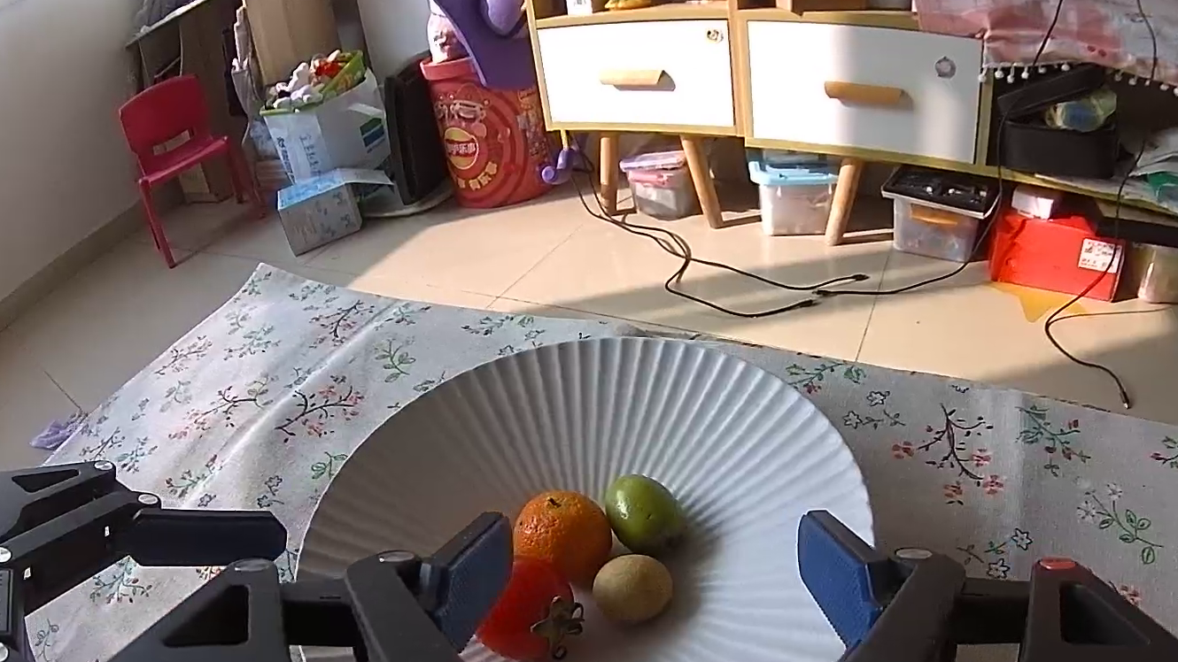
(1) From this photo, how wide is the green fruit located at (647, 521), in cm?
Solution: 3.2
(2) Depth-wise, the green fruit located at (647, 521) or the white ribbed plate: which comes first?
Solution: green fruit
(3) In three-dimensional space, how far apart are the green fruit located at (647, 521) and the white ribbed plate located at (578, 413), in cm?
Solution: 7.0
